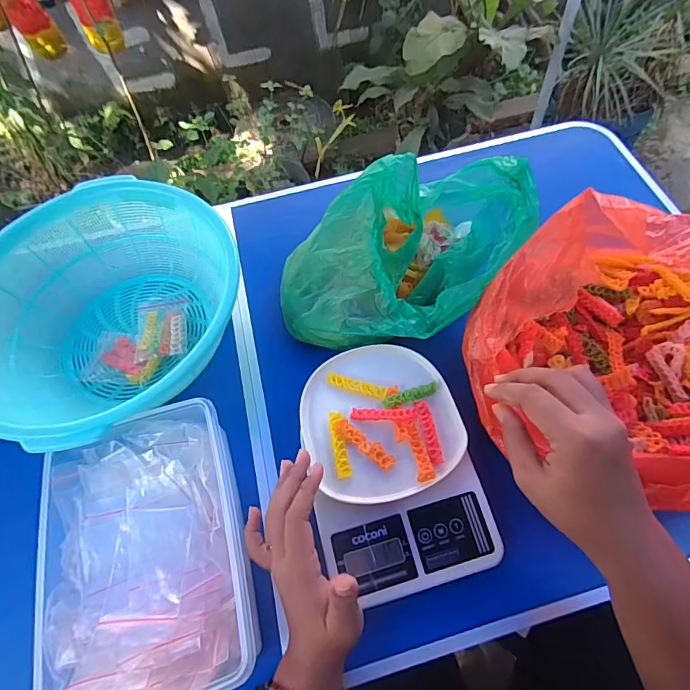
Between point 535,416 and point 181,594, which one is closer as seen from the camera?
point 535,416

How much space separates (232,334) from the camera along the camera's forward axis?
53.9 centimetres

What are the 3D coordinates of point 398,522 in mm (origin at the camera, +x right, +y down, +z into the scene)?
(51, 167, 400)

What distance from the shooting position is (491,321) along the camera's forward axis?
39.4cm

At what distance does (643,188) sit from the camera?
0.618 metres

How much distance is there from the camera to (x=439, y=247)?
51.8 cm

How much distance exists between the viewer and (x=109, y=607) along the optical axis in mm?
351

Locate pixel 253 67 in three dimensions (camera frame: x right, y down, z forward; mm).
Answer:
(-335, -1037, 1662)

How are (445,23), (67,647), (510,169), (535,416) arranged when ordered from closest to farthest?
(535,416), (67,647), (510,169), (445,23)

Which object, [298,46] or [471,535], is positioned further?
[298,46]

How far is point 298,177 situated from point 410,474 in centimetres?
125.1

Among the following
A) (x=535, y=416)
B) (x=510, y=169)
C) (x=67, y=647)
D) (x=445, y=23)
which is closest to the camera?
(x=535, y=416)

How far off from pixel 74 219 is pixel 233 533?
429 millimetres

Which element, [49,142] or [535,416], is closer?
[535,416]

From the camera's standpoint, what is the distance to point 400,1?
1.281 meters

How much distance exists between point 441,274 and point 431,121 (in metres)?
1.099

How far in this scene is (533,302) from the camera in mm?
381

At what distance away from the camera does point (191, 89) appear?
170.8 cm

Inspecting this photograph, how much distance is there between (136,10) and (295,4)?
517 millimetres

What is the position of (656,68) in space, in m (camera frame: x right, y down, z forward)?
(0.904, -0.794, 1.204)

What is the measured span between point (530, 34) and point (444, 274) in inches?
47.33

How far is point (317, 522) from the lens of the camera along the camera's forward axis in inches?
15.99

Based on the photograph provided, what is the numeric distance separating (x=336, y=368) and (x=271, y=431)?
3.98 inches
